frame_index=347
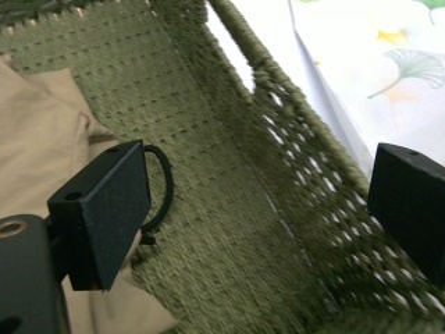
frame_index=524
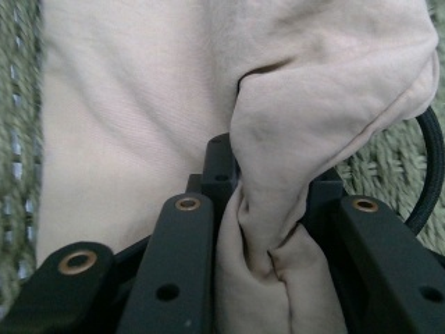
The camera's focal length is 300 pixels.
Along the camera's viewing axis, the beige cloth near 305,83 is 7.4 centimetres out.
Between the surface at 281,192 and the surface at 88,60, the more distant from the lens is the surface at 88,60.
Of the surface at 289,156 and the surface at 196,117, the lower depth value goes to the surface at 289,156.
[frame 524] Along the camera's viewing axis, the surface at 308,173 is 7.5 centimetres out.
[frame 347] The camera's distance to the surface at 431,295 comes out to 11.9 centimetres.
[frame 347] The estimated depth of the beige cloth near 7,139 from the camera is 20.6 centimetres.
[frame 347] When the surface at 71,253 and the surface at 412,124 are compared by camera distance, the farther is the surface at 412,124.
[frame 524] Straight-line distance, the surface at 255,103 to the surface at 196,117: 4.7 centimetres.
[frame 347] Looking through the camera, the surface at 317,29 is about 32.7 centimetres away.
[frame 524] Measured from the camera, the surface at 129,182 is 12.3 centimetres away.
